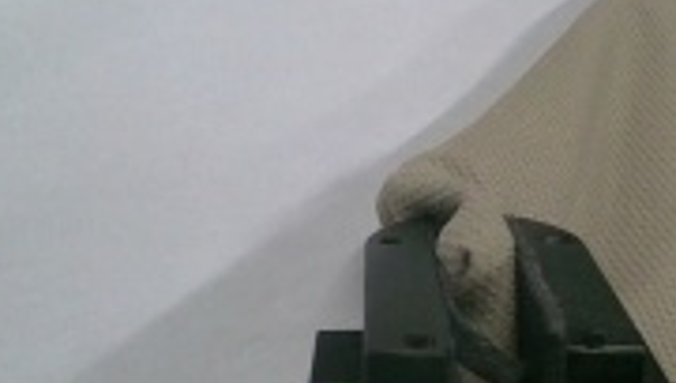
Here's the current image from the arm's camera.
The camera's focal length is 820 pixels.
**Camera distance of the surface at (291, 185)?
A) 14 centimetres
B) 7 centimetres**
A)

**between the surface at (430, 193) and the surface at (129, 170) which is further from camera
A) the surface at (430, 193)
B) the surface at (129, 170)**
B)

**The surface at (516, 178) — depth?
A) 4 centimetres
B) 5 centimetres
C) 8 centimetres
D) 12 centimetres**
D)

